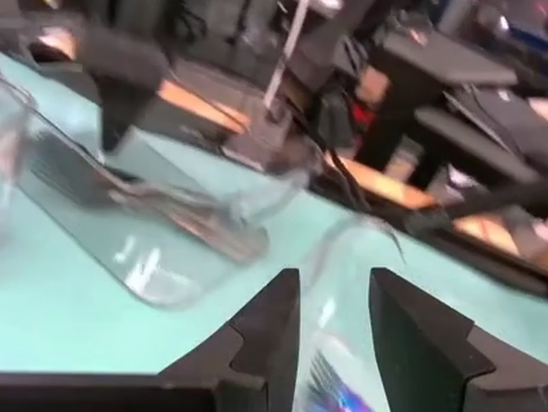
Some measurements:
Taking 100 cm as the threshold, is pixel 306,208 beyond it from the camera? no
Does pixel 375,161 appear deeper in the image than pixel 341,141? yes
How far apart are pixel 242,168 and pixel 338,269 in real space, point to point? Measured in 3D, the distance from pixel 242,168 to pixel 338,269 is 16.0 cm.
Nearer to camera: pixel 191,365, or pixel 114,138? Checking pixel 191,365 against pixel 114,138, the one with less depth is pixel 191,365.
